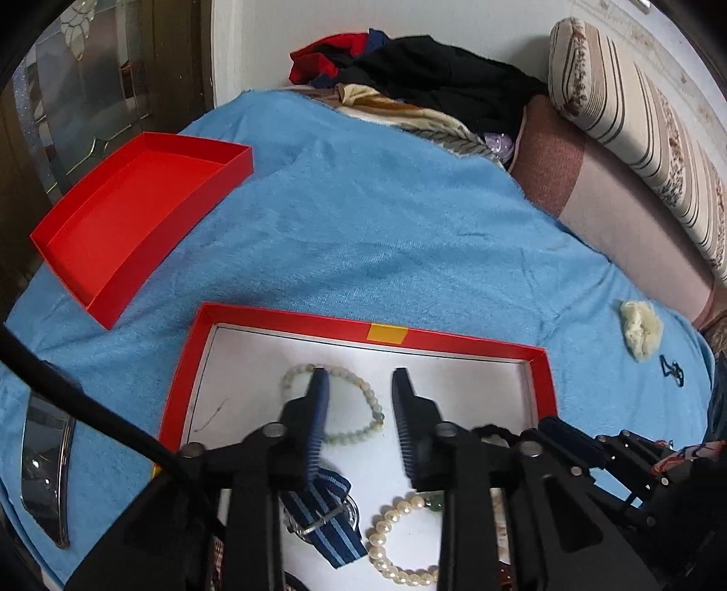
depth from camera for the red-rimmed white tray at pixel (455, 340)
(A) 18 cm (B) 10 cm
(A)
Kindly provide the distance between the red box lid at pixel (132, 214) and the blue striped watch strap at pixel (325, 509).
(A) 33 cm (B) 65 cm (C) 8 cm (D) 16 cm
(A)
What is the true 3D distance from the surface at (356, 199) to the red-rimmed white tray at pixel (455, 340)?
(A) 3 cm (B) 10 cm (C) 17 cm (D) 6 cm
(C)
Based on this photo, what's the distance between the surface at (434, 279) and the surface at (557, 278)?
(A) 27 cm (B) 18 cm
(B)
The red box lid at pixel (132, 214) and the blue striped watch strap at pixel (325, 509): which is further from the camera?
(A) the red box lid (B) the blue striped watch strap
(A)
